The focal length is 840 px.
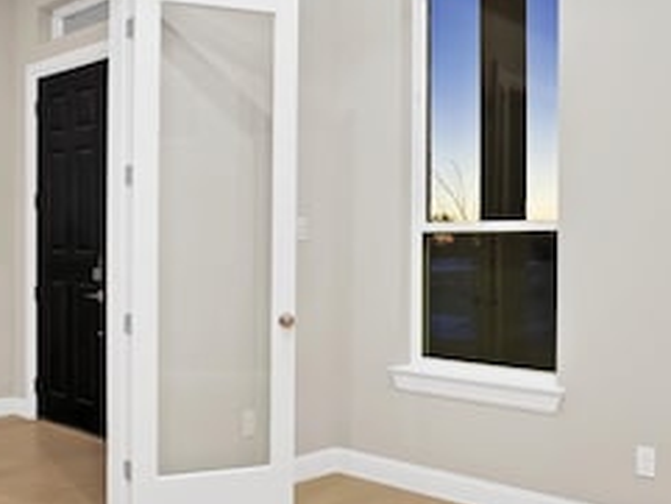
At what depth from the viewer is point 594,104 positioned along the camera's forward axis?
363cm

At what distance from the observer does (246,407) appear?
3.91 meters

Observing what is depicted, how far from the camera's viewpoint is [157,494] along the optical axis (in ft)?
11.7

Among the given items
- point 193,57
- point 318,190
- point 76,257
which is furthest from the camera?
point 76,257

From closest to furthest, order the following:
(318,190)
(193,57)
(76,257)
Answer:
(193,57), (318,190), (76,257)

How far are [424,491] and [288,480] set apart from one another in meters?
0.73

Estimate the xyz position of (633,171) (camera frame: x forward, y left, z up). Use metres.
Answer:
(3.51, -1.20, 0.33)

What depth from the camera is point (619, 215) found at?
3.55 metres

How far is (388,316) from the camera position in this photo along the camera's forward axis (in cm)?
440

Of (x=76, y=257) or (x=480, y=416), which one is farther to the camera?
(x=76, y=257)

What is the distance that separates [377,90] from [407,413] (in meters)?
1.68

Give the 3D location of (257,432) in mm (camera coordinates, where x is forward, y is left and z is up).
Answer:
(3906, 376, -849)

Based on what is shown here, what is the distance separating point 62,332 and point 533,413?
3365 millimetres

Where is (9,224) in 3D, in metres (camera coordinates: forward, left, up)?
(6.10, 2.45, 0.21)

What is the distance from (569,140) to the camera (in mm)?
3694

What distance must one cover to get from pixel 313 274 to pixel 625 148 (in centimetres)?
168

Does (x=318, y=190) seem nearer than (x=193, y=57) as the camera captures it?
No

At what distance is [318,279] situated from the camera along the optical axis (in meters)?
4.47

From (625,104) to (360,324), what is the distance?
1757 millimetres

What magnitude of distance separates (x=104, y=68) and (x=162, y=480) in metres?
2.87

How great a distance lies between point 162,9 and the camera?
366cm

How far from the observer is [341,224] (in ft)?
15.0
